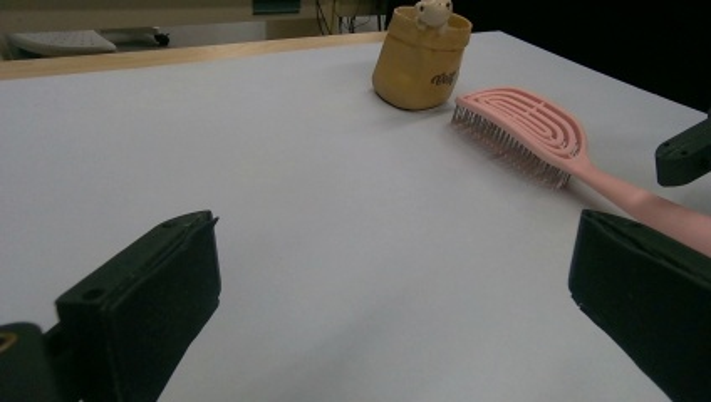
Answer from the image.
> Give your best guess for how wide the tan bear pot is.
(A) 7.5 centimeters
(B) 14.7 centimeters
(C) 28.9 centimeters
(A)
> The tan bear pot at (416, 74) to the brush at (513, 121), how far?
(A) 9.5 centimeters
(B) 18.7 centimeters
(A)
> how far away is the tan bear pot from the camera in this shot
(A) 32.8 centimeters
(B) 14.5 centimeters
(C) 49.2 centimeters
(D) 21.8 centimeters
(A)
